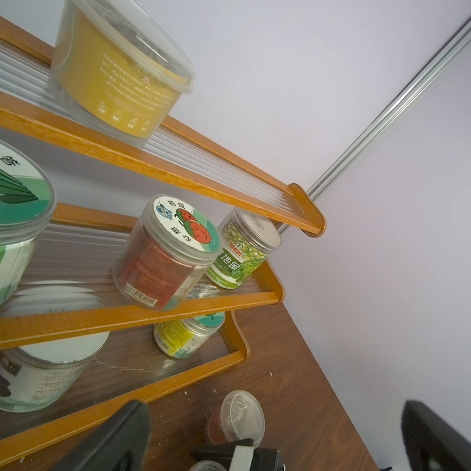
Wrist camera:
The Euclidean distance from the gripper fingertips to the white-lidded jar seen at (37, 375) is 25.6 cm.
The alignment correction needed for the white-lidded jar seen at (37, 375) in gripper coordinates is 20.8 cm left and 10.8 cm down.
